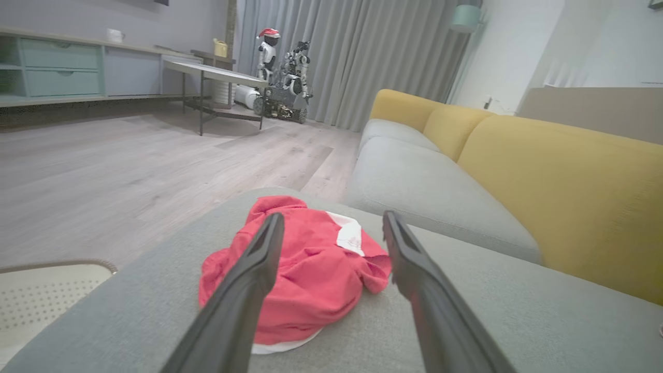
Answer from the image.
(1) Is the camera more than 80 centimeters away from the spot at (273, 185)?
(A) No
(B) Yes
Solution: (B) Yes
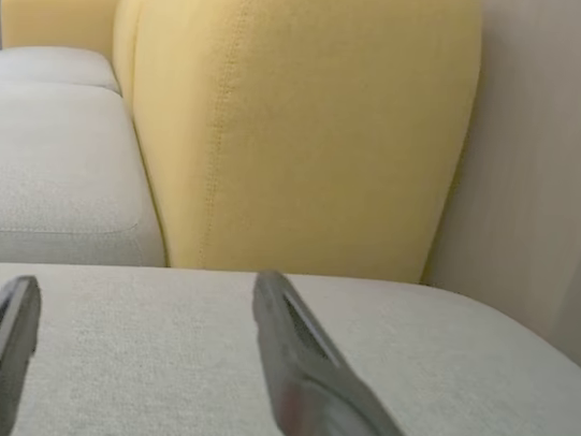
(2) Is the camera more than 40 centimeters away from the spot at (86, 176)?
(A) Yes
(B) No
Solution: (A) Yes
